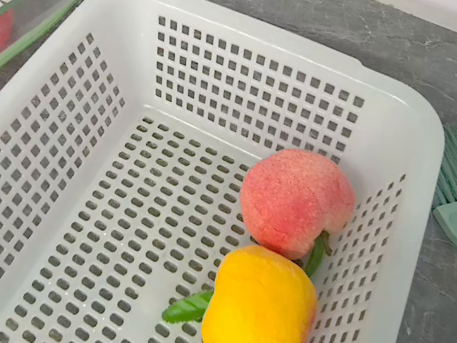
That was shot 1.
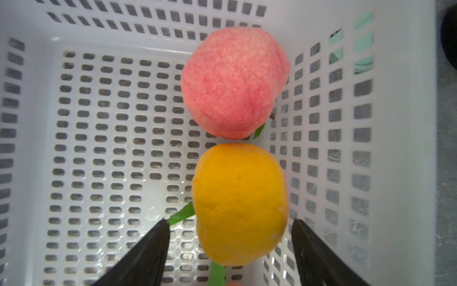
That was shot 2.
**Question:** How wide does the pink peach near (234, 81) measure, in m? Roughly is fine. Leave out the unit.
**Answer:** 0.06

